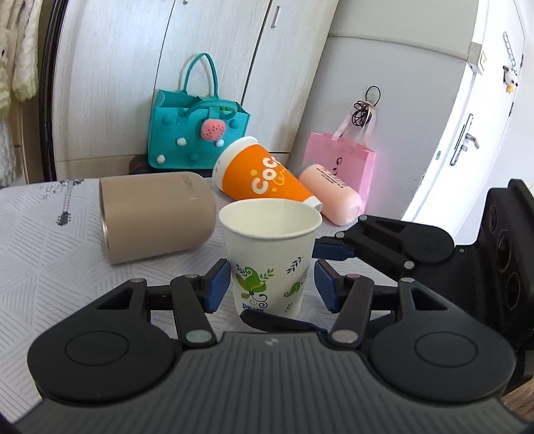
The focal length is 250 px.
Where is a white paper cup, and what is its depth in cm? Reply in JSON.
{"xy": [270, 253], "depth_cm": 12.8}
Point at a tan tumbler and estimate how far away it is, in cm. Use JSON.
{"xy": [154, 217], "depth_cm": 18.3}
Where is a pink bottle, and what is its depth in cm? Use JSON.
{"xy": [334, 193], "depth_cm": 36.3}
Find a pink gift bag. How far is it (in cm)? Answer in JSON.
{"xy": [346, 157], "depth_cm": 89.0}
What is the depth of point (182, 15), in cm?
59.0
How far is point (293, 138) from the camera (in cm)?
120.7
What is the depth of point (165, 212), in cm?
19.0
